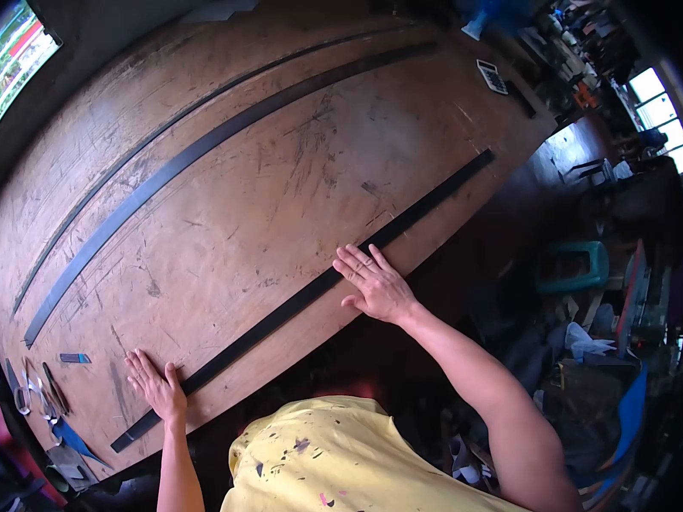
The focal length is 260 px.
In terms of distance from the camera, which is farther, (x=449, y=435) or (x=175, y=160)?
(x=449, y=435)

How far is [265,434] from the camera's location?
11.67 inches

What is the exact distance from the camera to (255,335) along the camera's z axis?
1.520 ft

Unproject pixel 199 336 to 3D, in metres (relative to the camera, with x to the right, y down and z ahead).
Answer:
(-0.275, 0.155, 0.441)

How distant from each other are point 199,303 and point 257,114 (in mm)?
429

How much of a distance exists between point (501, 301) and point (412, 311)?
1205 mm

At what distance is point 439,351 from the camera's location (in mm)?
382

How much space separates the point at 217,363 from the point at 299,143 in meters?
0.482

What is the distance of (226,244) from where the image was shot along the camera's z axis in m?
0.471

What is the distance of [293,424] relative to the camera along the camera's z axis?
30.5cm

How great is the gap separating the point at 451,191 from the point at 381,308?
0.327m

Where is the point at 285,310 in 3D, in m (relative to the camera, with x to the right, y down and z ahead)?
(-0.104, 0.102, 0.478)

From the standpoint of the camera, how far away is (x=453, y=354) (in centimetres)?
35.8

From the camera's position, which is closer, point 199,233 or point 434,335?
point 434,335

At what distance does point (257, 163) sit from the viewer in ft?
1.637

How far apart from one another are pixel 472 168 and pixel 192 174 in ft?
2.171

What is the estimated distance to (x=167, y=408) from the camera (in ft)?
1.190

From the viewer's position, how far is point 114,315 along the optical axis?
0.396 metres

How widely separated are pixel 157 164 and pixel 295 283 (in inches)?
16.48

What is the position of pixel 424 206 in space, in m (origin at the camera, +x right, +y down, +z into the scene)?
(0.183, -0.111, 0.553)
